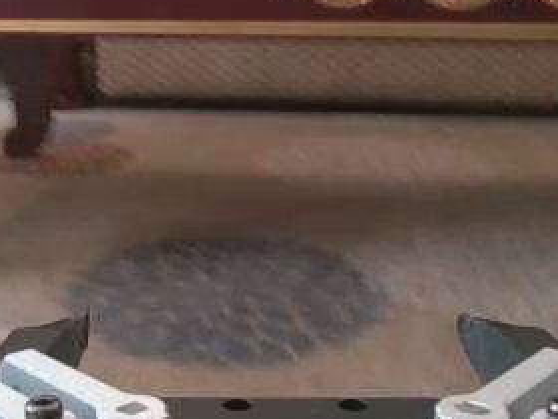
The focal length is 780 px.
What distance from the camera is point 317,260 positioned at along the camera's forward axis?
1025 millimetres

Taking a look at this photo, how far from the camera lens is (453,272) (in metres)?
0.99

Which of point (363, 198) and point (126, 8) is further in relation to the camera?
point (363, 198)

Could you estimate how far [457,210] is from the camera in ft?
4.04

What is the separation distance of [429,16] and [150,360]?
422 mm

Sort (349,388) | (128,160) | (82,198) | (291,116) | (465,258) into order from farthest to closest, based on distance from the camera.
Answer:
(291,116), (128,160), (82,198), (465,258), (349,388)

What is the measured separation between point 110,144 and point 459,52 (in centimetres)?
85.9

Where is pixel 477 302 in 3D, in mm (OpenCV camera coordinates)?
(223, 103, 906)

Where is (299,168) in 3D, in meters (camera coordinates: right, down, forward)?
(0.038, -0.079, 1.467)

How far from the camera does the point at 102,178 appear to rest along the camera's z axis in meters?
1.38

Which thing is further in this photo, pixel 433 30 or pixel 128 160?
pixel 128 160

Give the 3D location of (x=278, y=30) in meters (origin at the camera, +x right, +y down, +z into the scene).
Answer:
(-0.001, -0.172, 0.741)

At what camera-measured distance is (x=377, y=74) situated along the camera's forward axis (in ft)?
6.22

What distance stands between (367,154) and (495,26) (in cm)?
85.4

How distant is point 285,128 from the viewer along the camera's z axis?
1.81 m

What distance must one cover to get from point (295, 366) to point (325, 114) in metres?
1.29

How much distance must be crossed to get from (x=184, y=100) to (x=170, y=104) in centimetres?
4.3

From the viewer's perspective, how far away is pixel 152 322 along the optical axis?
0.84 metres

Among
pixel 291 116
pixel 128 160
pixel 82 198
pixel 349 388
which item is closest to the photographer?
pixel 349 388

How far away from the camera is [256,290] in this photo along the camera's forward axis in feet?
3.05

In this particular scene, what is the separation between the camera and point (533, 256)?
1045 mm

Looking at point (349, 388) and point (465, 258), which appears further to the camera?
point (465, 258)

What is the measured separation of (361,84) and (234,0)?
1.21 meters
